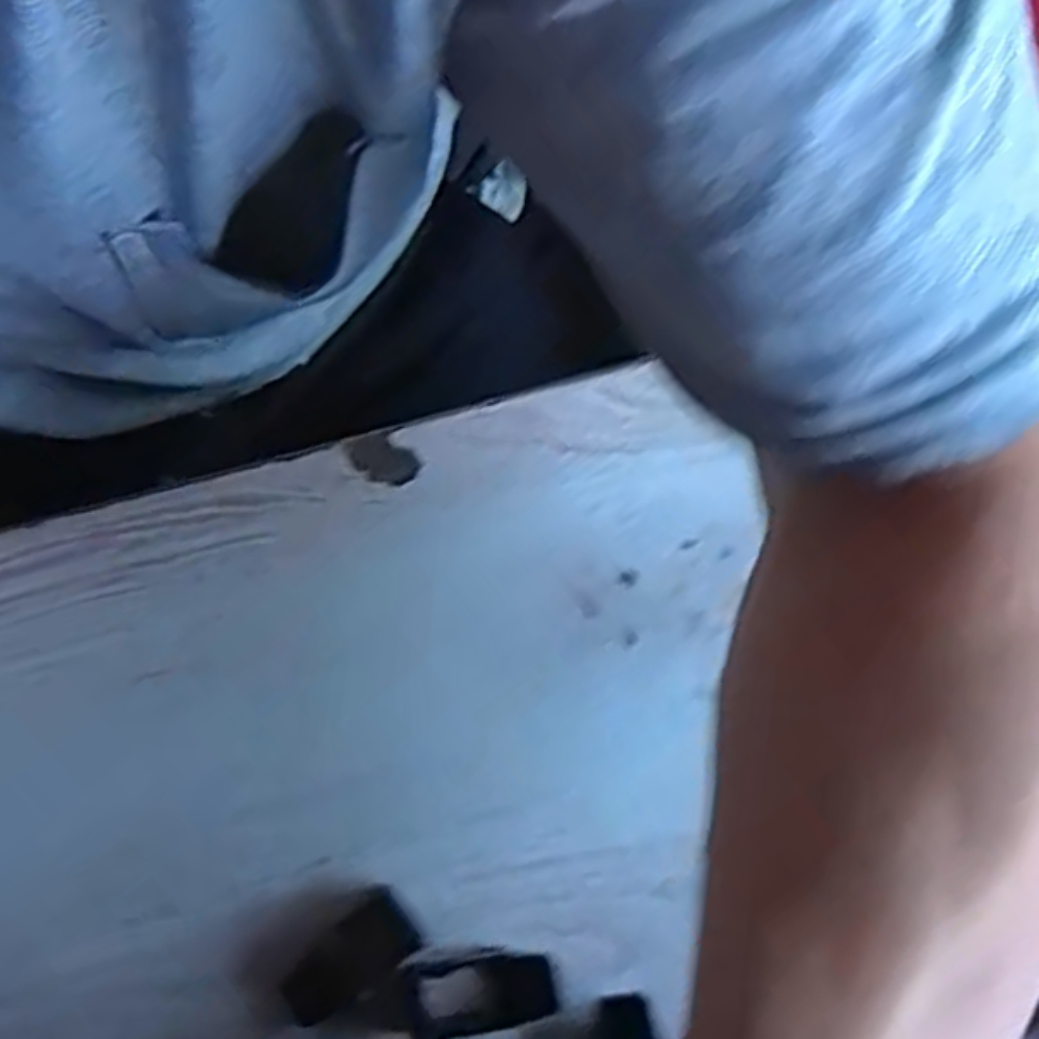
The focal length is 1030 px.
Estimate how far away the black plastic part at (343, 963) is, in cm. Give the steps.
Edge pixels: (293, 1019), (404, 908)
Physical span: about 5.0 cm
Span in pixels = sqrt((404 - 293)^2 + (1019 - 908)^2) = 157 px
Depth = focal length * physical span / span in pixels = 1030 * 5.0 / 157 = 32.8 cm
